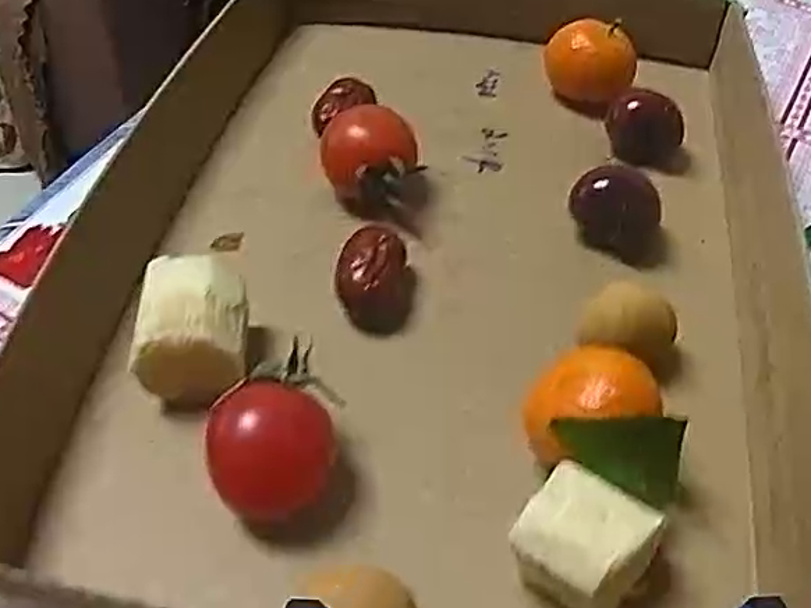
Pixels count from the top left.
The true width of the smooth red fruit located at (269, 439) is 3.1 centimeters.
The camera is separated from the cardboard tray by 20.2 centimeters.
